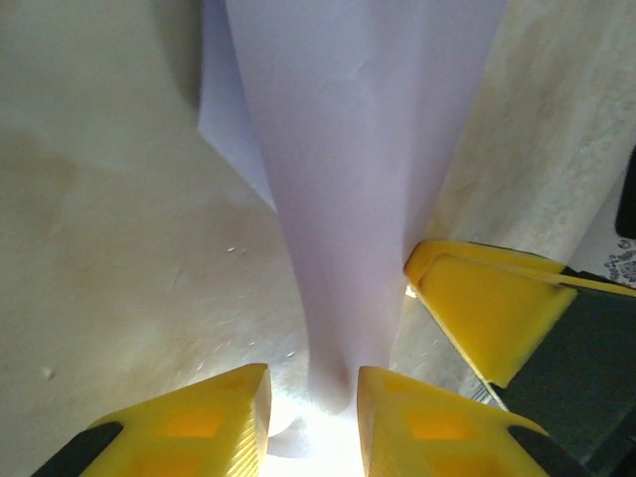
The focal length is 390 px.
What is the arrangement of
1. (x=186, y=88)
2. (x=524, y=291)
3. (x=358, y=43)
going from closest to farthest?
(x=186, y=88) < (x=358, y=43) < (x=524, y=291)

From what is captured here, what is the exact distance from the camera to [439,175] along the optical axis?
0.450 feet

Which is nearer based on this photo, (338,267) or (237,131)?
(237,131)

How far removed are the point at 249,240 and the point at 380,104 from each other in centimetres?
4.6

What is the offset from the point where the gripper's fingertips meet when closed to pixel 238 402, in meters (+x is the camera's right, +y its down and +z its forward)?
(-0.014, -0.005, -0.023)

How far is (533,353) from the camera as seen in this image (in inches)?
4.06

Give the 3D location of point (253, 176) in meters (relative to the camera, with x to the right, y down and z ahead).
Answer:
(-0.012, -0.013, 0.079)

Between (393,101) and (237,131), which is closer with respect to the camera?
(237,131)

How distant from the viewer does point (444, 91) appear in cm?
11.5

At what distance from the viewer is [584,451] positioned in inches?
4.14

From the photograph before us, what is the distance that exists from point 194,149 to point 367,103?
0.045 metres

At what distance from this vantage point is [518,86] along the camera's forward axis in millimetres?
150

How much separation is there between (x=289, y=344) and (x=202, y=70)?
0.083m

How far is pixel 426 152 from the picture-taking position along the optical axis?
0.405 ft

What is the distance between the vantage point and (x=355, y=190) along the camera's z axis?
0.106 m

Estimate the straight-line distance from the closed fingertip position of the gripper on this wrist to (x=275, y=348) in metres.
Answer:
0.024

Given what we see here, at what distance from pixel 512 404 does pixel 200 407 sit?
0.084 metres

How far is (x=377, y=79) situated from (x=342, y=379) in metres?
0.113

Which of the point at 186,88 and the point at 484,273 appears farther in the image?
the point at 484,273

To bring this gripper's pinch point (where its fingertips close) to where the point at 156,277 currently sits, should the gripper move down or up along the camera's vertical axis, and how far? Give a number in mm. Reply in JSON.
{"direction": "up", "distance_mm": 27}

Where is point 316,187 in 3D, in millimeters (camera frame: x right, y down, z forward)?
(1, -13, 94)

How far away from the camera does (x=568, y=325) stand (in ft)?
0.333

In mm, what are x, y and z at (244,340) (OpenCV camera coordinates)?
(-17, 26, 103)

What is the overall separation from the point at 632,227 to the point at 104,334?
188 mm

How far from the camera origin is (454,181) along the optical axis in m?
0.149

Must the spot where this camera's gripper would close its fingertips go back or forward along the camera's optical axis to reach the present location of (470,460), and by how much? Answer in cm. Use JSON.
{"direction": "back", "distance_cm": 3.6}

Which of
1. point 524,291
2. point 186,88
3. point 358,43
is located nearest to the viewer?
point 186,88
